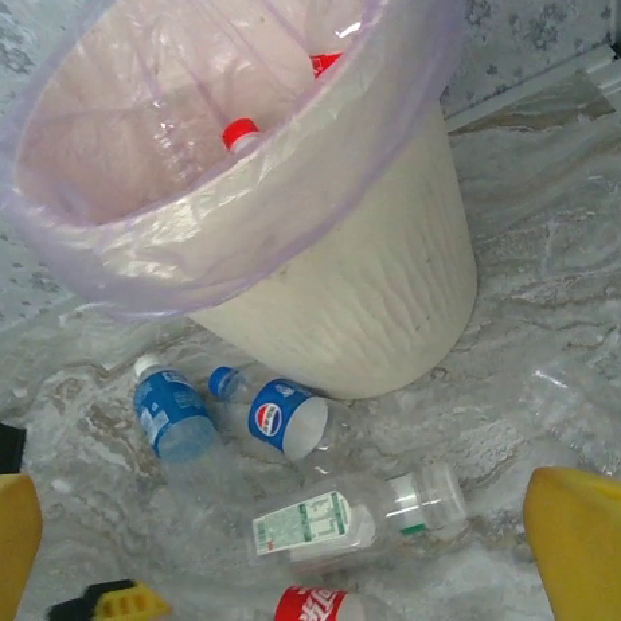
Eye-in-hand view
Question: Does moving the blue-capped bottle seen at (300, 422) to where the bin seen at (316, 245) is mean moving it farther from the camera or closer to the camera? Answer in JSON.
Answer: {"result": "closer"}

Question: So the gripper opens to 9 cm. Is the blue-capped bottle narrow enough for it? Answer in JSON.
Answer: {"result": true}

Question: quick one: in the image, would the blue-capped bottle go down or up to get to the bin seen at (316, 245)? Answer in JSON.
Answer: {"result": "up"}

